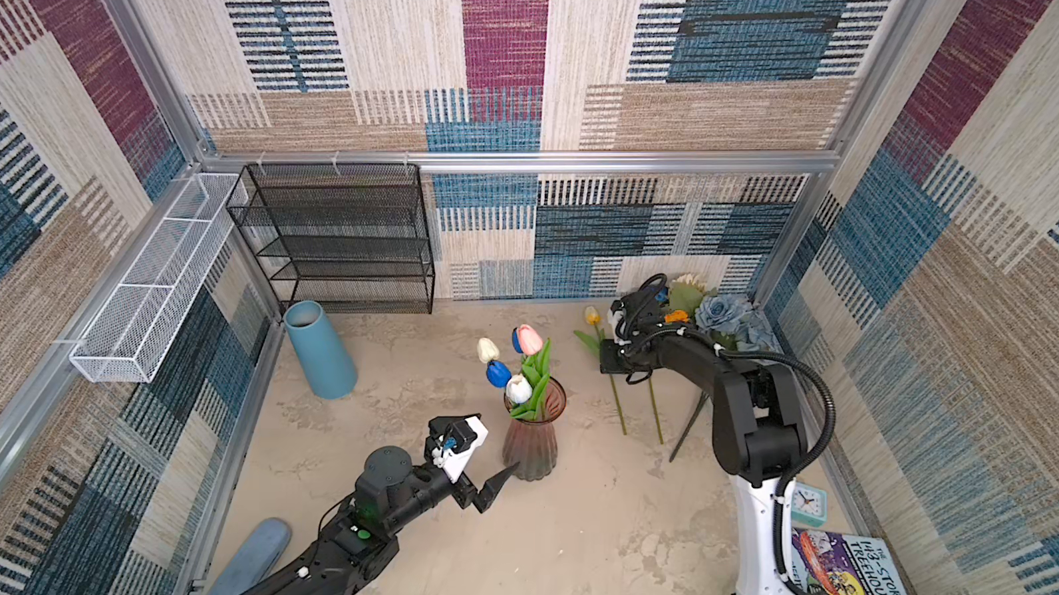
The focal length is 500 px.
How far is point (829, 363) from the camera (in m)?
1.04
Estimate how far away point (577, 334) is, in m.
1.16
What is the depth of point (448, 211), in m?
1.09
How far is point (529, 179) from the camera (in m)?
1.04
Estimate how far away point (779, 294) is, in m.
1.22
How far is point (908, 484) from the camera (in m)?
0.84
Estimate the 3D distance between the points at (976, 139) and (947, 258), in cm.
16.4
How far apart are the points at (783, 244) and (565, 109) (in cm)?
60.6
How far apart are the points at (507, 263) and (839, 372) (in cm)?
73.4
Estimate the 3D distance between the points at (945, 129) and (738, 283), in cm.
54.5
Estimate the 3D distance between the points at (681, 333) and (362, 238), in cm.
72.8
